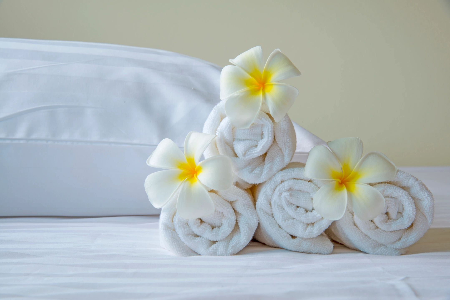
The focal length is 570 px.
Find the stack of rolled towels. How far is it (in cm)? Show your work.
Pixel: (288, 200)
Opposite edges: (164, 207), (432, 218)
Apparent size = sqrt((432 - 164)^2 + (218 - 207)^2) = 268 px
Actual size ≈ 24.1 cm
Distance = focal length * actual size / apparent size = 570 * 24.1 / 268 = 51.3 cm
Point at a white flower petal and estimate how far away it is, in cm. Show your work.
Pixel: (374, 168)
Opposite edges: (350, 174), (394, 165)
Apparent size = sqrt((394 - 350)^2 + (174 - 165)^2) = 45 px
Actual size ≈ 3.8 cm
Distance = focal length * actual size / apparent size = 570 * 3.8 / 45 = 48.1 cm
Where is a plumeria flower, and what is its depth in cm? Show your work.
Pixel: (348, 178)
Opposite edges: (310, 151), (384, 204)
Apparent size = sqrt((384 - 310)^2 + (204 - 151)^2) = 91 px
Actual size ≈ 7.7 cm
Distance = focal length * actual size / apparent size = 570 * 7.7 / 91 = 48.2 cm
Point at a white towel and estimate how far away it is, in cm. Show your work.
Pixel: (392, 221)
Opposite edges: (344, 244), (431, 194)
Apparent size = sqrt((431 - 344)^2 + (244 - 194)^2) = 100 px
Actual size ≈ 8.9 cm
Distance = focal length * actual size / apparent size = 570 * 8.9 / 100 = 50.7 cm
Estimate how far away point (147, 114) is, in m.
0.669
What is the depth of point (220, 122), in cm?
52.6
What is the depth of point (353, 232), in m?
0.517
